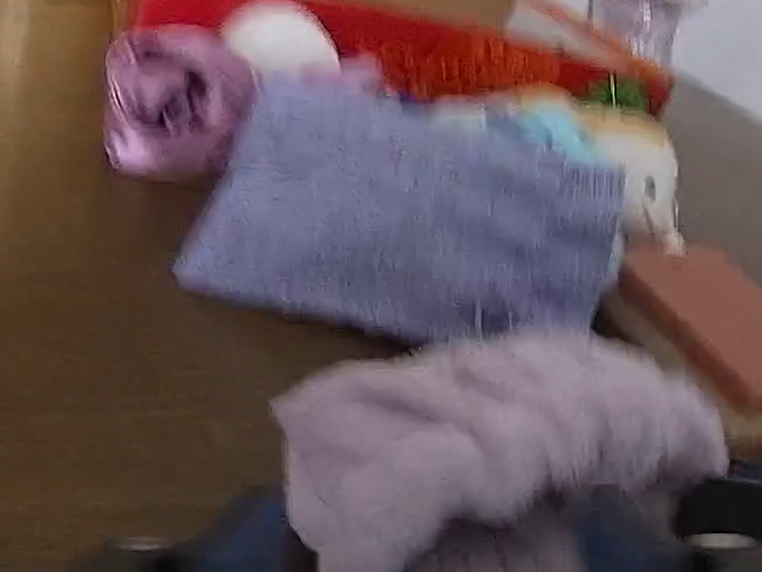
(1) The shiny purple scrunchie — depth? Answer in centimeters. Tell me briefly.
Solution: Approximately 34.5 cm.
(2) how long the purple woven cloth at pixel <352, 209> is? Answer in centimeters. Tell me briefly.
Solution: Maybe 13.7 cm.
(3) What would you say the width of the purple woven cloth at pixel <352, 209> is? Answer in centimeters. Tell me briefly.
Solution: I'd say 7.6 cm.
(4) What's farther from the viewpoint: the purple woven cloth at pixel <352, 209> or the fluffy lilac plush cloth at pixel <429, 474>? Tell me briefly.
Solution: The purple woven cloth is deeper.
(5) How far are the fluffy lilac plush cloth at pixel <429, 474> and the shiny purple scrunchie at pixel <182, 93> from each other? Answer in centimeters. Tell me briefly.
Solution: It's about 24.9 cm.
